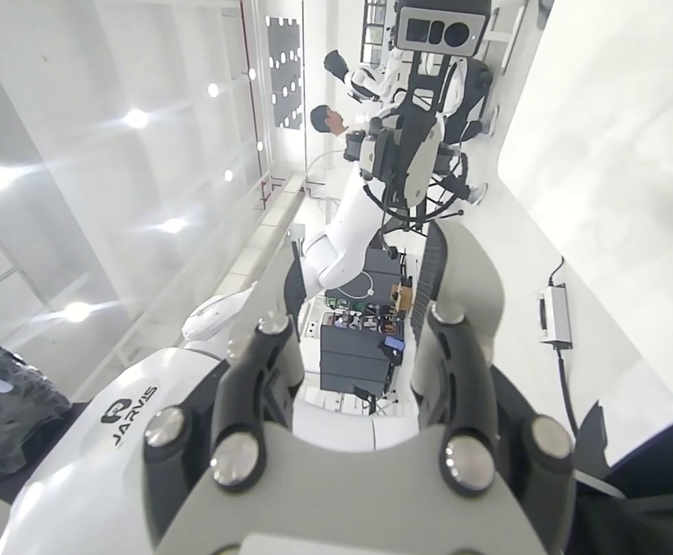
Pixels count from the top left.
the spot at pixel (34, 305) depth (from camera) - 4.20 m.
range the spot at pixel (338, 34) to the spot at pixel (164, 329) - 6.66 m.
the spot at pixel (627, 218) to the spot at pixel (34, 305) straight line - 5.66 m.
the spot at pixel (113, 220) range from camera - 4.69 m.
